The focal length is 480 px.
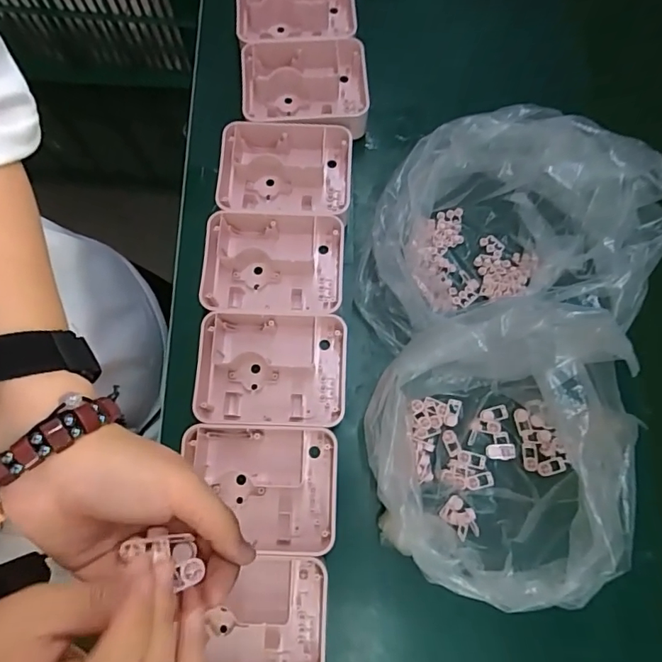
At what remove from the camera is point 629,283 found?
36.8cm

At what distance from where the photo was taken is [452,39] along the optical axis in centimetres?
67.7

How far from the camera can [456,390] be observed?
431 millimetres

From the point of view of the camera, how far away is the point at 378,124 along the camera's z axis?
1.724 feet

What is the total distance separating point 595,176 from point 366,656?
0.44 meters

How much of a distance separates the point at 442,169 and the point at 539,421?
248 millimetres

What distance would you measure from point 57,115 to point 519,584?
119.7cm

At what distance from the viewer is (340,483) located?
44.3cm

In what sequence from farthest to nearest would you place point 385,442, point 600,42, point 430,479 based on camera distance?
1. point 600,42
2. point 430,479
3. point 385,442

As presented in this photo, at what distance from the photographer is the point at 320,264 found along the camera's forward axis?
0.47m

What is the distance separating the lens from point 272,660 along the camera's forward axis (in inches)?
14.80

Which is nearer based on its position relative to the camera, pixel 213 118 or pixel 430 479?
pixel 430 479

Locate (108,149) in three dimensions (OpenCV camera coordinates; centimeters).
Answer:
(-53.4, -43.6, 114.6)

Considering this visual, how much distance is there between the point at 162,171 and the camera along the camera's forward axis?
1.23 metres

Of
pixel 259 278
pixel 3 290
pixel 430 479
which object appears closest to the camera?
pixel 3 290

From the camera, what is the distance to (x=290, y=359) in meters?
0.45

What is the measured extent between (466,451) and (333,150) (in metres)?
0.33

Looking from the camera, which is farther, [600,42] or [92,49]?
[92,49]

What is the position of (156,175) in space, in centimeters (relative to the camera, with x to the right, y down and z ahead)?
(-45.4, -40.5, 124.3)

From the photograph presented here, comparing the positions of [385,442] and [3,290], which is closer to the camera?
[3,290]

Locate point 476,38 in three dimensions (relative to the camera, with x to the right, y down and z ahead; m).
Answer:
(0.207, -0.415, 0.679)

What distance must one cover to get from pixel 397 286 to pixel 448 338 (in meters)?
0.10

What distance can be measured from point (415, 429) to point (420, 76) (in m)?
0.57
